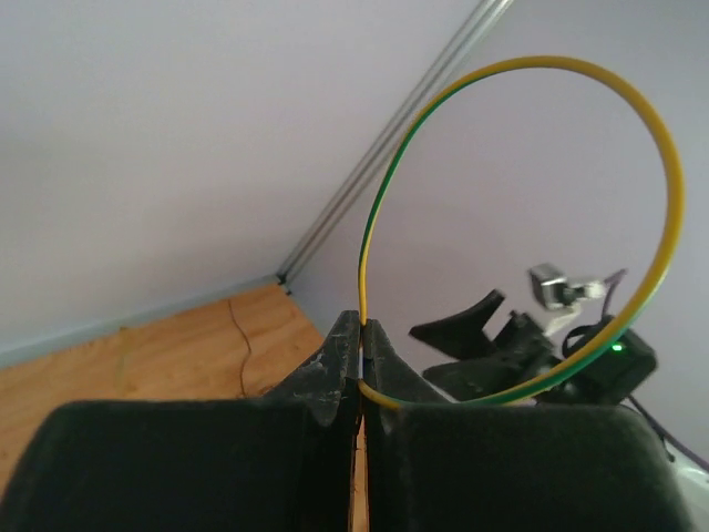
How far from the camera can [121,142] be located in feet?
1.368

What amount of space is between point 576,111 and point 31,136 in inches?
28.24

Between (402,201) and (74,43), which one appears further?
(402,201)

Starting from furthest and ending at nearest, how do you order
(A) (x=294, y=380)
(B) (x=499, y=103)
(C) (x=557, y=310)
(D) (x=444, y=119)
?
(D) (x=444, y=119) → (B) (x=499, y=103) → (C) (x=557, y=310) → (A) (x=294, y=380)

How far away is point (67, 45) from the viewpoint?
0.318 meters

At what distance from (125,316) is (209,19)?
1.501 feet

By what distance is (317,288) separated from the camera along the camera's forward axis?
0.988 m

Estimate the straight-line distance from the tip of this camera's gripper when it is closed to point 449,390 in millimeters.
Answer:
320

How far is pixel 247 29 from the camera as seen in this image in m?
0.423

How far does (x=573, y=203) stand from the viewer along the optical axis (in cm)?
71.5

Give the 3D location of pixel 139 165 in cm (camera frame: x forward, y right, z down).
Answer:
(45.5, -23.6, -11.0)

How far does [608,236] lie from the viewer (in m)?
0.698

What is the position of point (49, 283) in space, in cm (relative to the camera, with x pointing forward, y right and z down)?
(49.0, -35.8, 1.5)

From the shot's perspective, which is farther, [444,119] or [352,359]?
[444,119]

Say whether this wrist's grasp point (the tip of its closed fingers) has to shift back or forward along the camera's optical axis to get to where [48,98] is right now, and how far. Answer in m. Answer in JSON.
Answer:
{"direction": "forward", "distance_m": 0.186}

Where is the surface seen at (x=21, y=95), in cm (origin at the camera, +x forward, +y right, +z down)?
(32.2, -25.6, -13.1)

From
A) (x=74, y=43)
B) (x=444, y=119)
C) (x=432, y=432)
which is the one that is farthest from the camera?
(x=444, y=119)

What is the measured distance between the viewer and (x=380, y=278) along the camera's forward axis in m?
0.910

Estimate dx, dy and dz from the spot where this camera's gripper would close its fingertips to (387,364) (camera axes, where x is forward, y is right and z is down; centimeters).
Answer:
(-5.1, 0.7, 0.3)

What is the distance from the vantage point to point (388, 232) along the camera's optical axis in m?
0.883

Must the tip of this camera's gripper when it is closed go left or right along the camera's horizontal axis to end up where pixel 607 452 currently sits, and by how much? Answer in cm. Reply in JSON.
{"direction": "right", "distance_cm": 1.9}

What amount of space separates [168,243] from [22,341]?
0.210 meters

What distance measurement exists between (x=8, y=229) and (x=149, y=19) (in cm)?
23.5

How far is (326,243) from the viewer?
955 millimetres

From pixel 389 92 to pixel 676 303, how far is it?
1.872 ft

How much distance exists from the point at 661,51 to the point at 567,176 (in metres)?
0.210

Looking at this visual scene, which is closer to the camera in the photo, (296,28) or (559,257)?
(296,28)
